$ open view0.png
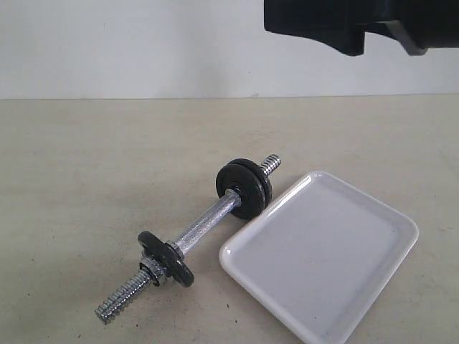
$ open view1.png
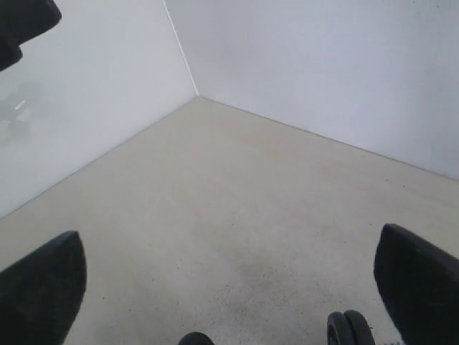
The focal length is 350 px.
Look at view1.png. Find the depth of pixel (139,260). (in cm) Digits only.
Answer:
61.9
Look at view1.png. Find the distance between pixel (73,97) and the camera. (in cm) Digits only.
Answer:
81.9
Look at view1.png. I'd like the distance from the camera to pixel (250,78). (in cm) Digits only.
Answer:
82.3
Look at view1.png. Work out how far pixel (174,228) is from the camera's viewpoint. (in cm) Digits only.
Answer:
66.4
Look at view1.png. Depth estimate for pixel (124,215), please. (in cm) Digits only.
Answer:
72.9
